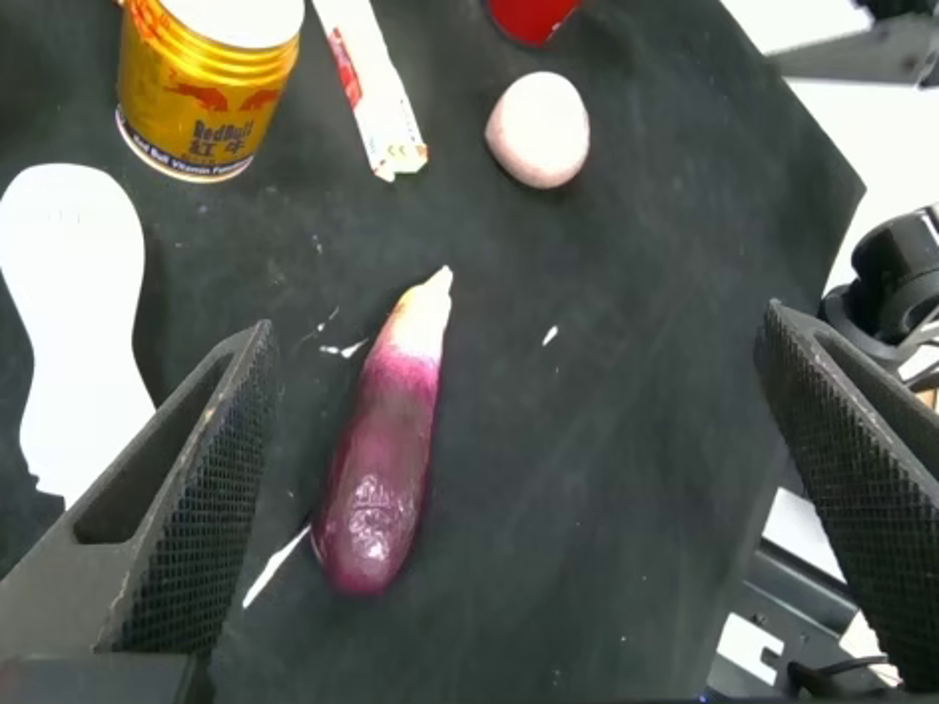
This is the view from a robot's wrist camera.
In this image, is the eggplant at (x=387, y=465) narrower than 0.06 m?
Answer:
yes
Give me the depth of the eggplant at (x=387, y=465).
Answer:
0.259 m
